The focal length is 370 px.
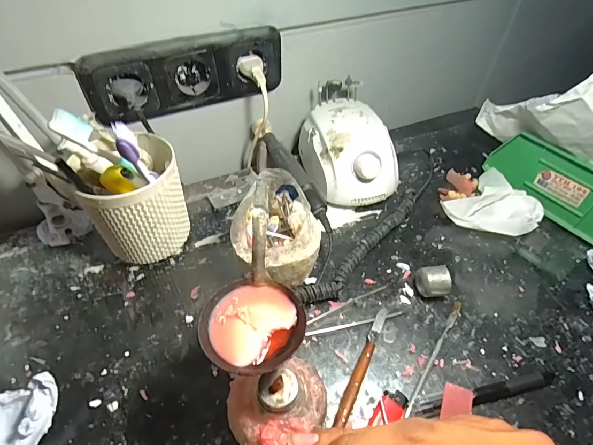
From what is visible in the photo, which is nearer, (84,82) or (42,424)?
(42,424)

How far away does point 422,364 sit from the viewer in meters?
0.341

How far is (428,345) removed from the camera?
35.4 centimetres

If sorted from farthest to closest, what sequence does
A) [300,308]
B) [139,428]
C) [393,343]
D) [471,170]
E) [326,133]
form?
[471,170], [326,133], [393,343], [139,428], [300,308]

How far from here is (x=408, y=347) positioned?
35.3cm

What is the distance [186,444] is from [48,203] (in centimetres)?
28.1

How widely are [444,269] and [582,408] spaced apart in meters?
0.162

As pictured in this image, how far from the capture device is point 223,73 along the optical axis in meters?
0.433

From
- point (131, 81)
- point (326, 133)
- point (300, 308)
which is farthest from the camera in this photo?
point (326, 133)

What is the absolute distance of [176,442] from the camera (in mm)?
297

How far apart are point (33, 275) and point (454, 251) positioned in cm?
46.4

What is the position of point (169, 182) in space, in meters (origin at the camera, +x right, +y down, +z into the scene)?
(-0.120, -0.038, 0.353)

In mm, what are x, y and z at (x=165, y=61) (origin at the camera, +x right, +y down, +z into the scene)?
(-138, -171, 396)

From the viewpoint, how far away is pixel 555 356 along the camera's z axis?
346 mm

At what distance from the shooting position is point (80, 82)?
382 millimetres

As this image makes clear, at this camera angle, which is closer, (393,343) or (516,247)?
(393,343)

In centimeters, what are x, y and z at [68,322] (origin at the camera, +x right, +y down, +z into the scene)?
(-22.0, 9.6, 36.3)

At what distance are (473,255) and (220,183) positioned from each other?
330 mm

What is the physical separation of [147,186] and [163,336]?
0.142 m

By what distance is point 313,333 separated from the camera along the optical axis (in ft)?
1.182

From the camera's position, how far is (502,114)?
466 millimetres

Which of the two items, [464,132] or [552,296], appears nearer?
[552,296]

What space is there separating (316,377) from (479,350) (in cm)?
17.2
